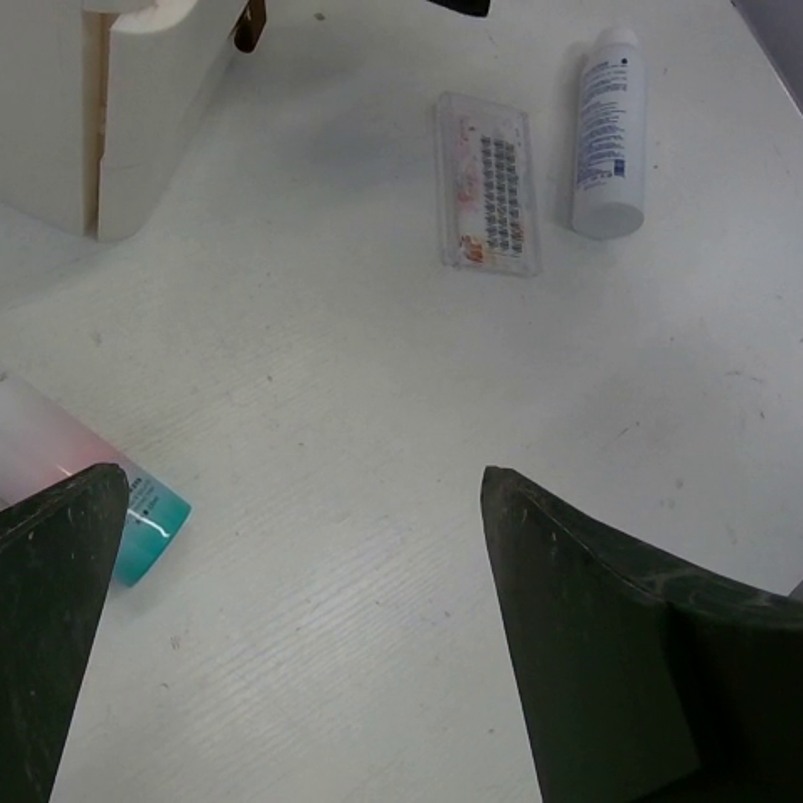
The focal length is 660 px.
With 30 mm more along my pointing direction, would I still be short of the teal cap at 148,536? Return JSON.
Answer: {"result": true}
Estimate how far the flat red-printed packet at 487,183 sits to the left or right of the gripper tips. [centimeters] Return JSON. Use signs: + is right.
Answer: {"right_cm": 11.0}
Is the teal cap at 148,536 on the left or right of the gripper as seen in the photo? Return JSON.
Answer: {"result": "left"}
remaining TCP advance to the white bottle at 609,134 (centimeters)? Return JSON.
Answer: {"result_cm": 32.3}
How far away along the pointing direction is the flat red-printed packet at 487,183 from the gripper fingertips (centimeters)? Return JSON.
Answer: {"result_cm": 30.2}
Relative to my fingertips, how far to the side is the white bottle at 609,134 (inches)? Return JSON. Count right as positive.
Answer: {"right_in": 7.4}
